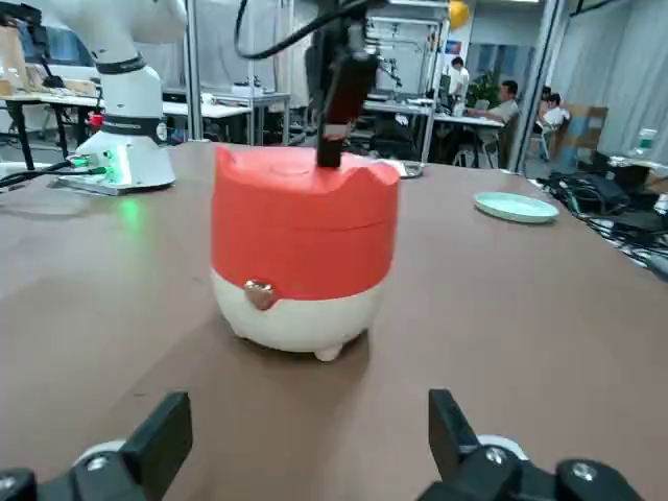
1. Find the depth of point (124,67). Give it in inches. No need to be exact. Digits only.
30
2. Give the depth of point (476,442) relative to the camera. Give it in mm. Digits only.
106
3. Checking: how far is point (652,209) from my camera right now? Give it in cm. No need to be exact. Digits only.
101
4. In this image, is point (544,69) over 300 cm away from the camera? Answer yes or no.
No.
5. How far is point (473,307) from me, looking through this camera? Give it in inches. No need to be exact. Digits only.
20
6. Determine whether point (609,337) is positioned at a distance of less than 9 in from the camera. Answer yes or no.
No.
